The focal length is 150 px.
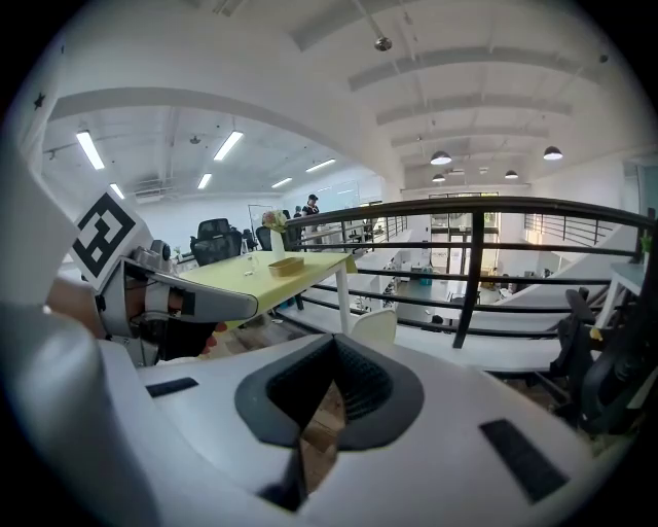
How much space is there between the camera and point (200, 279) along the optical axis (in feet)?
2.489

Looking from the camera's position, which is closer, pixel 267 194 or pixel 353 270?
pixel 353 270

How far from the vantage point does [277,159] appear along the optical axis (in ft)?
14.865

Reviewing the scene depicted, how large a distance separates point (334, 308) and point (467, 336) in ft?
3.430

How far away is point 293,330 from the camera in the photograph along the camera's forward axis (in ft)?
4.581

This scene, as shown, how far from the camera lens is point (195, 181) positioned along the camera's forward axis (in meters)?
3.992

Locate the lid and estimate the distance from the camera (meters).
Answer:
(287,267), 0.649 meters

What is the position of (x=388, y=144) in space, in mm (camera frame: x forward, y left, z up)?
(4105, -1765, 3657)

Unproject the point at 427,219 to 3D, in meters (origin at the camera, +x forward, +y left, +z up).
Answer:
(5.986, -4.089, 1.725)

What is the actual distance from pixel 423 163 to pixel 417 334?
6204 mm

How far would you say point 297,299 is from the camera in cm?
154.9

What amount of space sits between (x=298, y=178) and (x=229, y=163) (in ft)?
8.933

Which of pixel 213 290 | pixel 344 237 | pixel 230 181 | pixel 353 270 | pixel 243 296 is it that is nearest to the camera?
pixel 213 290

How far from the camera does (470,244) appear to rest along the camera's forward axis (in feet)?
2.030

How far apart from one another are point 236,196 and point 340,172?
421.2 centimetres

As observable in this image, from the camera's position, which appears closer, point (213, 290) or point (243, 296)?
point (213, 290)

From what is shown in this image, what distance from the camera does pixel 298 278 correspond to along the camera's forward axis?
0.608 metres

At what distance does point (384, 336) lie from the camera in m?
0.573
